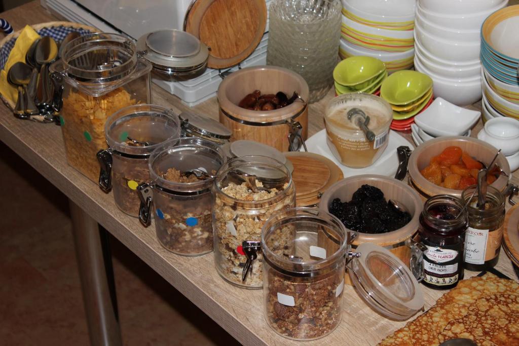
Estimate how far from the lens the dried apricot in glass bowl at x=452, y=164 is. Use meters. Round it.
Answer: 1.4m.
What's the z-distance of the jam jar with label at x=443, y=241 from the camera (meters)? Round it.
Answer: 1.3m.
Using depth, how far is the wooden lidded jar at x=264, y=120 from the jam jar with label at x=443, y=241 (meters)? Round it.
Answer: 0.3m.
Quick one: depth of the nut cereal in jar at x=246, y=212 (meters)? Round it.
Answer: 1.2m.
